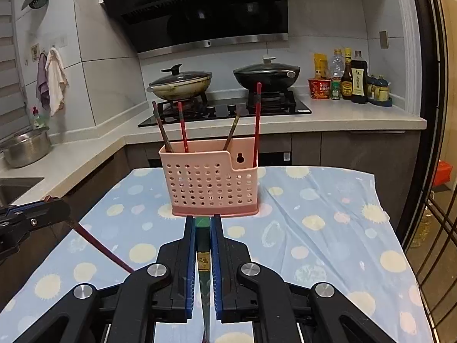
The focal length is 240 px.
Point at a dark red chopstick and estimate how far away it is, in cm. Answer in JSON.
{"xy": [259, 85], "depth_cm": 41.6}
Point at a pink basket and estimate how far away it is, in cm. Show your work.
Position in the image: (207, 181)
Edge pixels: (166, 180), (257, 176)
Apparent size = sqrt((257 - 166)^2 + (180 - 176)^2) = 91 px
Physical size ≈ 18.1 cm
Depth = focal length * physical size / apparent size = 240 * 18.1 / 91 = 47.7 cm
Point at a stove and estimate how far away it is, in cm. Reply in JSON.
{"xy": [274, 103], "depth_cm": 103.8}
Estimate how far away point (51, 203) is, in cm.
16.1
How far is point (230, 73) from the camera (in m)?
1.34
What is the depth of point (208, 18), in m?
1.11
